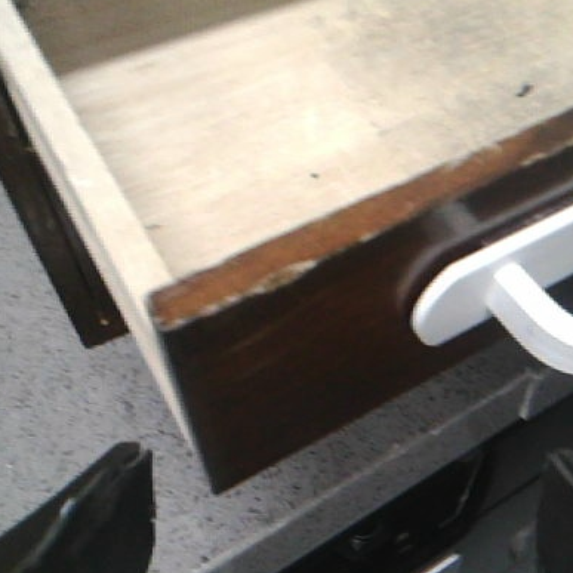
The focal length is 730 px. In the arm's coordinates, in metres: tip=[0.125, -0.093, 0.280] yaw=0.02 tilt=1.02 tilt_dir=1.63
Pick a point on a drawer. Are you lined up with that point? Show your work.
Drawer: at (307, 319)
Spot straight below the gripper: below the image
Gap right in the image ≈ -0.009 m
Gap up in the image ≈ 0.041 m
Image right, in the arm's axes = (cos(yaw), sin(yaw)) = (cos(0.02), sin(0.02)) = (1.000, 0.020)
Image up, in the arm's axes = (-sin(yaw), cos(yaw)) = (-0.020, 1.000)
Move = gap right * image right + gap up * image up = -0.009 * (1.000, 0.020) + 0.041 * (-0.020, 1.000) = (-0.010, 0.041) m
Goal = tip + move = (0.125, -0.093) + (-0.010, 0.041) = (0.115, -0.052) m
Length of the move = sqrt((-0.010)^2 + 0.041^2) = 0.042 m
Lined up (within 0.02 m)? 0.042 >= 0.02, so no
